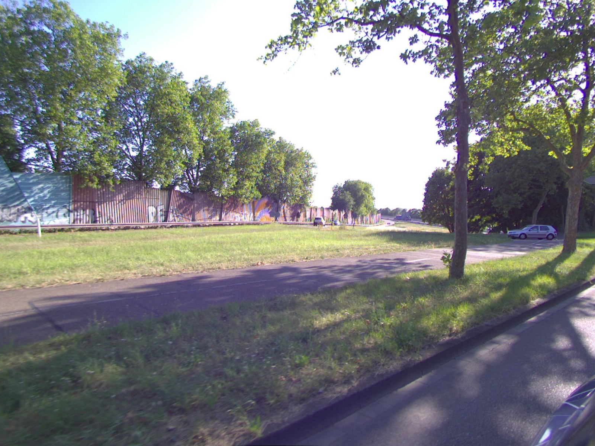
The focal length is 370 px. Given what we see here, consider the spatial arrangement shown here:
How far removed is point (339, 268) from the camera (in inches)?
424

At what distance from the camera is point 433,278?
841 cm

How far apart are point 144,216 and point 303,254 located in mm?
30376

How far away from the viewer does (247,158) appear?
54.8 meters

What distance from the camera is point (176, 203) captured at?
43.7 meters

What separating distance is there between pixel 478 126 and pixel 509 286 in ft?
44.8

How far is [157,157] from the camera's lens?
40666mm

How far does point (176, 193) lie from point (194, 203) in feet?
12.9

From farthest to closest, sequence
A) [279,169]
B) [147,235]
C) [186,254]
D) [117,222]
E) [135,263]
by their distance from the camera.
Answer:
[279,169], [117,222], [147,235], [186,254], [135,263]

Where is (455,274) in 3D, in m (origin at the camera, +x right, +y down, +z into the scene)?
(3.45, 1.09, 8.31)

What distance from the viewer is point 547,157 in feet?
141

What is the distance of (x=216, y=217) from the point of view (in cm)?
5264

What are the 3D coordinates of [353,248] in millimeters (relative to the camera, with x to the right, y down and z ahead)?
(2504, 1135, 16947)

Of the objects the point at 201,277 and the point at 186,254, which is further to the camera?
the point at 186,254

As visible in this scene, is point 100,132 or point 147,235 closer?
point 147,235

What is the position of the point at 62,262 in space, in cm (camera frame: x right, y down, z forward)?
(-660, 107, 1002)

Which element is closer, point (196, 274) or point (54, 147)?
point (196, 274)

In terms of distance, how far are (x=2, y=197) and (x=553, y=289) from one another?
32.0m

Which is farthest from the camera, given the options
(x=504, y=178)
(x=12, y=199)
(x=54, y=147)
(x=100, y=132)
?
(x=504, y=178)

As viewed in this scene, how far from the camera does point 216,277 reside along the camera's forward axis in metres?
8.74

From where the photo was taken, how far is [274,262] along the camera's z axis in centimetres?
1135

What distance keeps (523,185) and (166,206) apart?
44.5 metres

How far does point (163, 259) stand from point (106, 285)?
3841 mm
